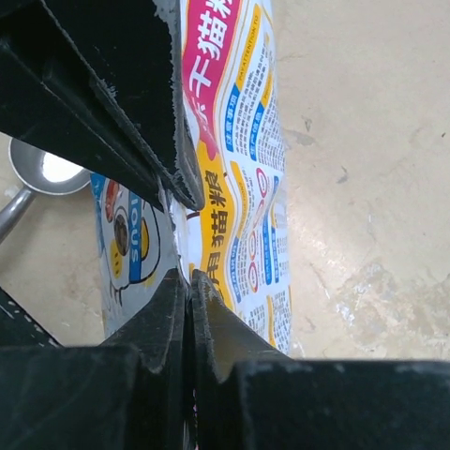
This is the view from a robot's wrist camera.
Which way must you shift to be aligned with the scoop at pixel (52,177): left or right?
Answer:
left
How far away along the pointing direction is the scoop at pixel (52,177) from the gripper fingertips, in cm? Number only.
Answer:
22.7
